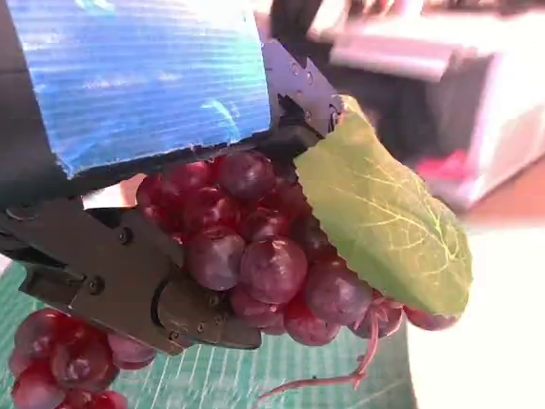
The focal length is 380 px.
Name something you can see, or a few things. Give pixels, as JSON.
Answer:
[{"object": "glossy dark-red grapes", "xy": [254, 249]}]

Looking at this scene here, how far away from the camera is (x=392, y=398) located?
0.221m

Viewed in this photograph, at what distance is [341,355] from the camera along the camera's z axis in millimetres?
246

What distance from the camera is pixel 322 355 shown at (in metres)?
0.246

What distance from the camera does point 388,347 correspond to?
25.2 cm

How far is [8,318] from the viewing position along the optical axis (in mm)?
284

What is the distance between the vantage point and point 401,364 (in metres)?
0.240
